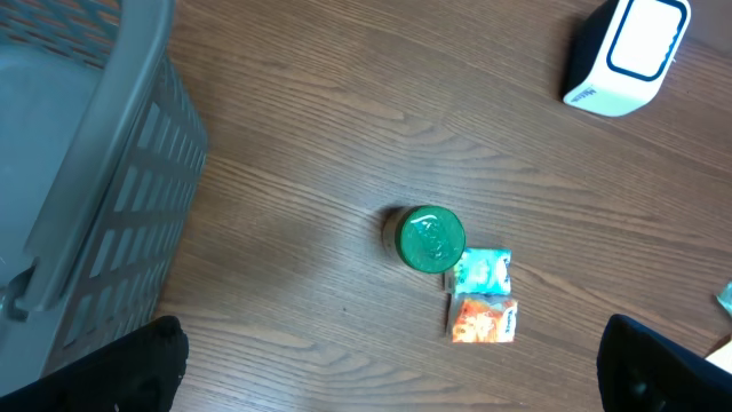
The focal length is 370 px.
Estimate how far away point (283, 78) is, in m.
0.420
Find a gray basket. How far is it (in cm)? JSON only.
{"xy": [105, 147], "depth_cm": 13.3}
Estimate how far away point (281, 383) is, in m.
0.410
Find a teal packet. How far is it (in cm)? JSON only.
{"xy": [478, 275], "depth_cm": 41.6}
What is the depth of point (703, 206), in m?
0.503
